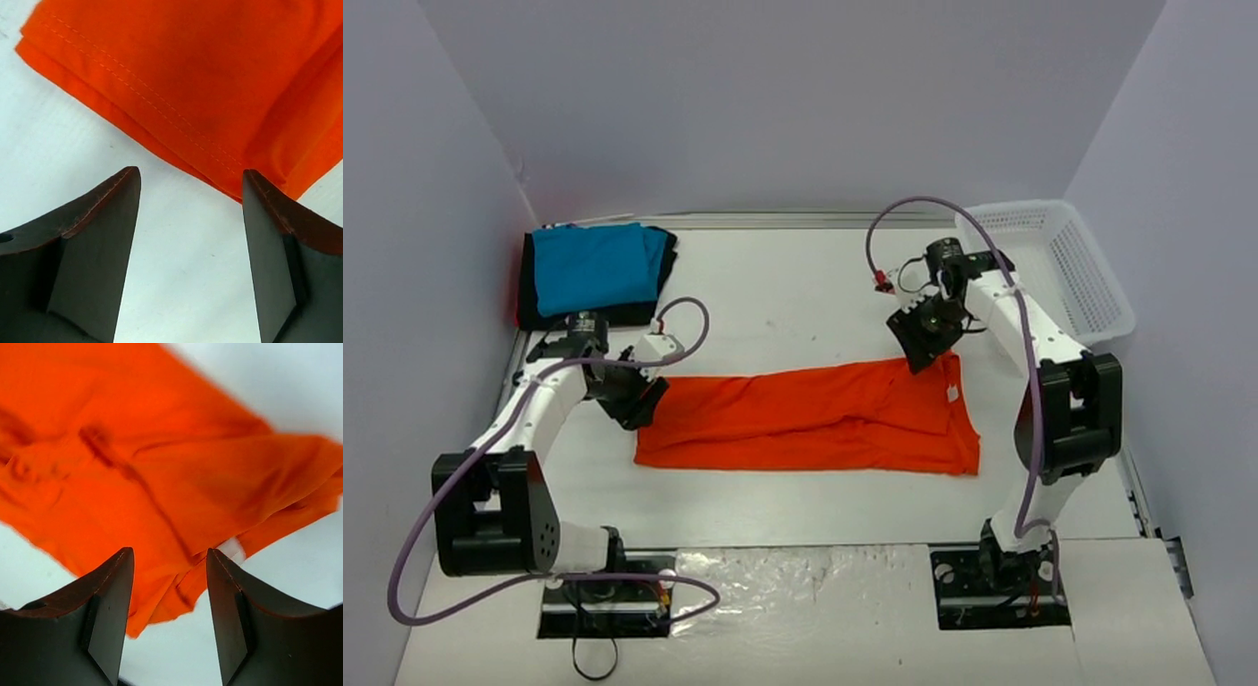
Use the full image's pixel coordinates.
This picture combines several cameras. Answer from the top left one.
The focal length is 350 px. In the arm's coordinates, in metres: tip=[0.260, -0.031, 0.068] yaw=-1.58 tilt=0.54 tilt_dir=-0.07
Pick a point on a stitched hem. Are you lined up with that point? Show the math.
Stitched hem: at (146, 95)
Spot straight below the gripper: (191, 137)
Error right in the image ≈ -0.024 m
Error up in the image ≈ 0.025 m
Image right, in the arm's axes = (cos(yaw), sin(yaw)) = (cos(-1.58), sin(-1.58)) = (-0.009, -1.000)
Image up, in the arm's axes = (-sin(yaw), cos(yaw)) = (1.000, -0.009)
Move = error right × image right + error up × image up = -0.024 × (-0.009, -1.000) + 0.025 × (1.000, -0.009) = (0.025, 0.024) m
New position = tip + move = (0.260, -0.031) + (0.025, 0.024) = (0.285, -0.007) m
Distance to move = √(0.025² + 0.024²) = 0.035 m
Lined up (within 0.02 m)? 0.035 ≥ 0.02, so no
